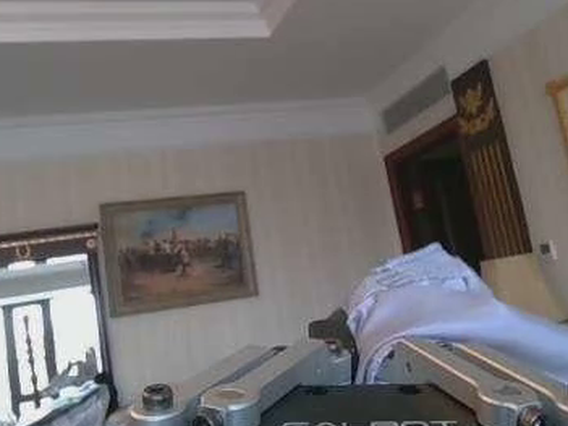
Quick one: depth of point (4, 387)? Around 3.2 m.
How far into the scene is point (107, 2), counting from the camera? 2.7 m.
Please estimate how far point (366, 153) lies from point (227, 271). My estimate is 1.2 m.
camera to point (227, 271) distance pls Approximately 3.7 m.
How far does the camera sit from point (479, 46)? 3.0 m or so.
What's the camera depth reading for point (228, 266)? Maybe 3.7 m.
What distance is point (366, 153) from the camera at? 4.1 m, roughly.
